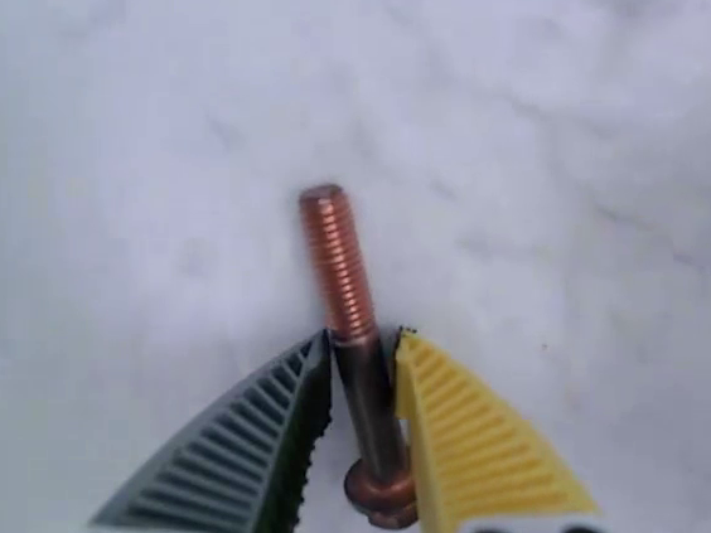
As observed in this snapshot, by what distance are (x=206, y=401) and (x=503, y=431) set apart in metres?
0.073

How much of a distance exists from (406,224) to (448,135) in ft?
0.065

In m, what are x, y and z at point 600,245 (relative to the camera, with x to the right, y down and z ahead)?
(0.051, -0.004, 0.116)

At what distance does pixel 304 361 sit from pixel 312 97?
5.1 cm

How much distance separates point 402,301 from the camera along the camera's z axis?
0.405ft

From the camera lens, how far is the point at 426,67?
10.6 centimetres

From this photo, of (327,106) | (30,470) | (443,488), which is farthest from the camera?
(30,470)

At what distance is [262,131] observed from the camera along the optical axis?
4.41 inches

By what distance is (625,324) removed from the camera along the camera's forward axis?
4.83 inches

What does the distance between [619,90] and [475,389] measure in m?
0.062

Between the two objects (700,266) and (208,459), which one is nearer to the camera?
(208,459)

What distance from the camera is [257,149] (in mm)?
113

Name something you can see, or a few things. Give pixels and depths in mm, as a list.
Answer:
- bolt [342,270]: 112 mm

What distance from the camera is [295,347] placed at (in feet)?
0.384

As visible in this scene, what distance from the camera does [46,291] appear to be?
0.128 m

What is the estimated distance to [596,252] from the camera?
0.117 metres

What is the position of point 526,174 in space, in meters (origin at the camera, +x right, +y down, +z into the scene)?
(0.034, -0.018, 0.112)

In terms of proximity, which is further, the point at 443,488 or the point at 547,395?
the point at 547,395
